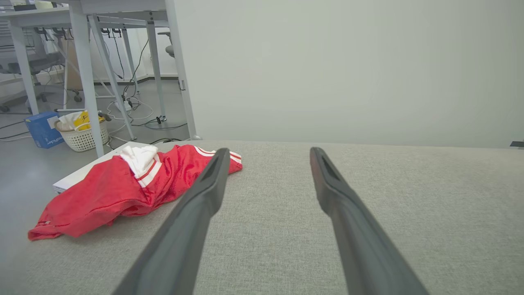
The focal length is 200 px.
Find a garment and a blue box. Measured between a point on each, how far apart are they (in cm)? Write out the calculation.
Garment: pixel (141, 179), depth ≈ 26.3 cm
Blue box: pixel (46, 135), depth ≈ 120.6 cm
Offset across the image ≈ 121.3 cm
Depth offset = 120.6 − 26.3 = 94.3 cm
Total distance = √(offset across the image² + depth offset²) = √(121.3² + 94.3²) = 153.6 cm
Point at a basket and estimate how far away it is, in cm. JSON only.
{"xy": [79, 139], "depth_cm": 116.8}
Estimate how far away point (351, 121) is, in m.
0.678
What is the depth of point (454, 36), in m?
0.522
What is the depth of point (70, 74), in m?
2.090
